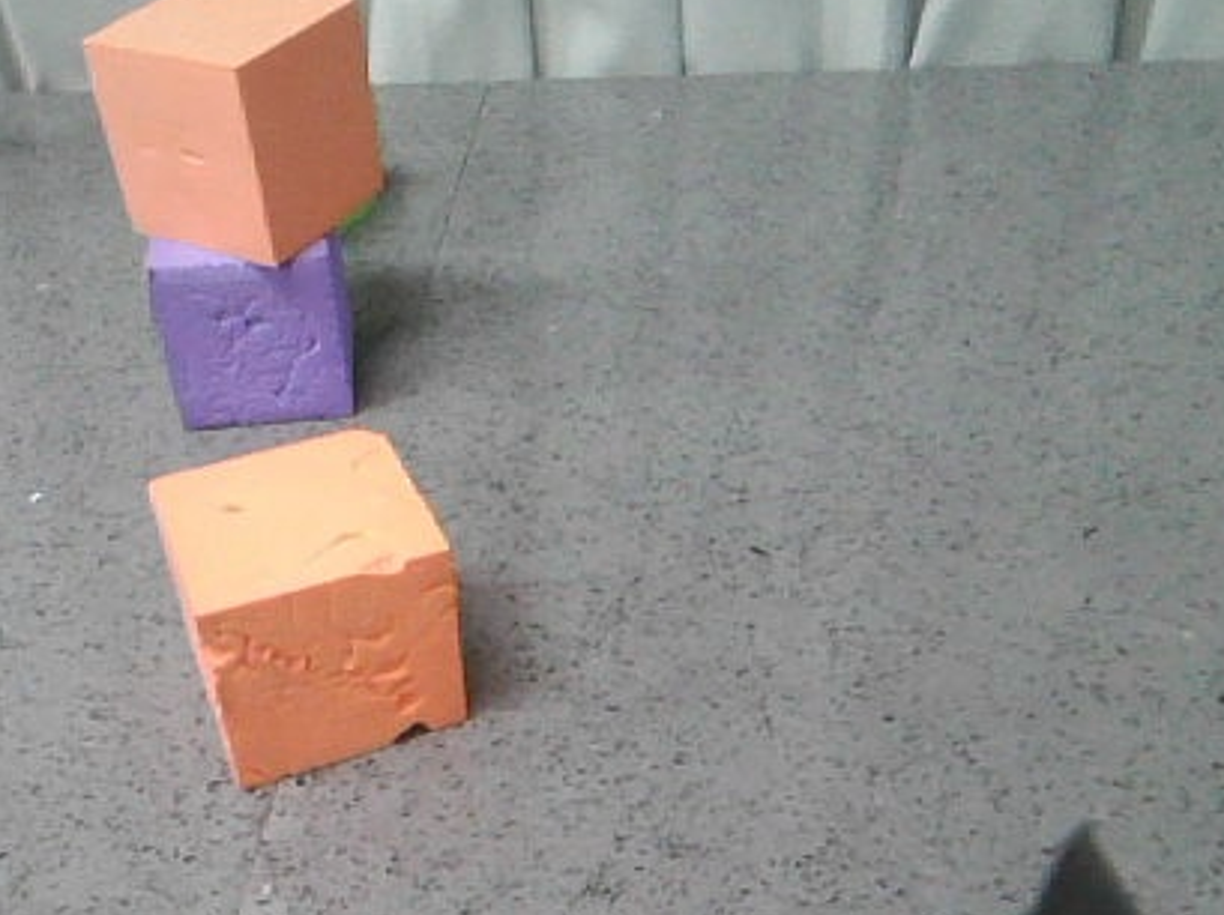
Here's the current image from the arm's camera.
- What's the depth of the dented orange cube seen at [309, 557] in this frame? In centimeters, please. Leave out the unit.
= 34.9
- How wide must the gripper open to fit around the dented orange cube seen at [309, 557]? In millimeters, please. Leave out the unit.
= 63
